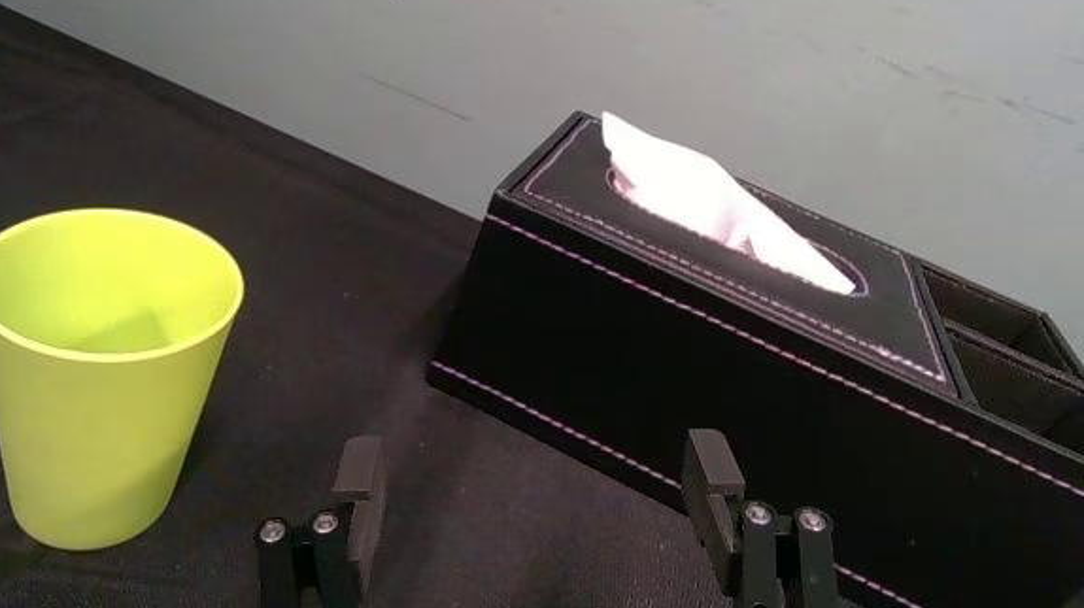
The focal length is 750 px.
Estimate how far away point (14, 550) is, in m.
0.20
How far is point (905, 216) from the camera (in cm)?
60.2
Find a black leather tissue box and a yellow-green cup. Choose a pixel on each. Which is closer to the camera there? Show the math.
Black leather tissue box: at (909, 405), depth ≈ 24.5 cm
Yellow-green cup: at (104, 308), depth ≈ 21.7 cm
Depths: 21.7 < 24.5
Closer: yellow-green cup
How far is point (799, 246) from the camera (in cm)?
29.4
